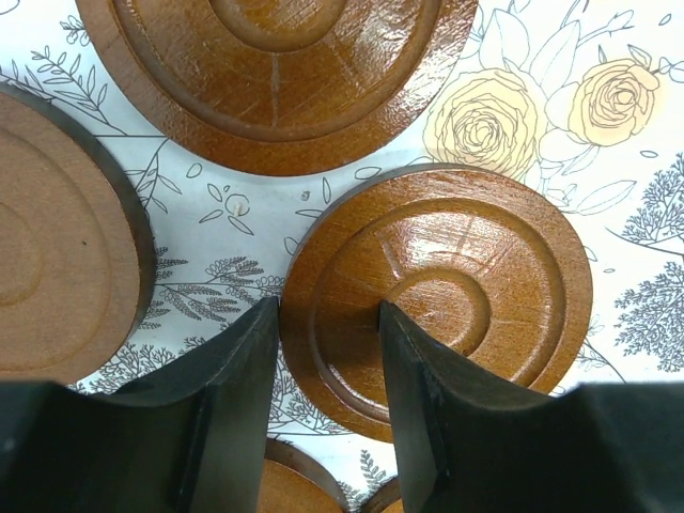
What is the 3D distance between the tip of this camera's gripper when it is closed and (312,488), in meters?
0.083

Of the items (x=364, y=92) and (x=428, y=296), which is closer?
(x=364, y=92)

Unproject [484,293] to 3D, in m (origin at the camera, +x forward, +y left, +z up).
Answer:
(0.147, -0.053, -0.012)

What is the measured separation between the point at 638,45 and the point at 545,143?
0.037 meters

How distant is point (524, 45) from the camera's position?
0.125m

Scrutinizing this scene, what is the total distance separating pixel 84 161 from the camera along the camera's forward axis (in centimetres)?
12.6

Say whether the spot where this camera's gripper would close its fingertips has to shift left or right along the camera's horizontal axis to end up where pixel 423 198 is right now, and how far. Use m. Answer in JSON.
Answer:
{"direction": "right", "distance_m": 0.030}

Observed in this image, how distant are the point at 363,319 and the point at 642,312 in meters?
0.116

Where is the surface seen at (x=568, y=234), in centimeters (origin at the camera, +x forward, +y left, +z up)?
(13.7, -7.7, 0.8)

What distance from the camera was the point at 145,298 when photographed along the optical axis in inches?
5.90

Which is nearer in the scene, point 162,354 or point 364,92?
point 364,92

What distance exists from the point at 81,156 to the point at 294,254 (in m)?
0.072

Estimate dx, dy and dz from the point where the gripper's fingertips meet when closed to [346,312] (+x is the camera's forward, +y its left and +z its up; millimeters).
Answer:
(1, -6, -1)

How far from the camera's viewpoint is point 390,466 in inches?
2.35

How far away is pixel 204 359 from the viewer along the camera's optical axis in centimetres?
8.7

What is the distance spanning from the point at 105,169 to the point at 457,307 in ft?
0.414

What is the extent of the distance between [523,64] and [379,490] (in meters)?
0.124

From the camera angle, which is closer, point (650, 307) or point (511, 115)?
point (511, 115)

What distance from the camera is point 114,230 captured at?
0.134 meters

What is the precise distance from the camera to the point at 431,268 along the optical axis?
0.472ft

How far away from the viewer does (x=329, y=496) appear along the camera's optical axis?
17.8 centimetres

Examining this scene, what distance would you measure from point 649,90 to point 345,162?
98 millimetres

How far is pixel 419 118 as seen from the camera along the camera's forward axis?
0.133 metres

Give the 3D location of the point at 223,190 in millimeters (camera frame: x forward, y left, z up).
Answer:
(142, 37, 24)

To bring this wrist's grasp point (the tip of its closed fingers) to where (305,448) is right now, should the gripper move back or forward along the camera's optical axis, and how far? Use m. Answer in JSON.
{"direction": "forward", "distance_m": 0.033}
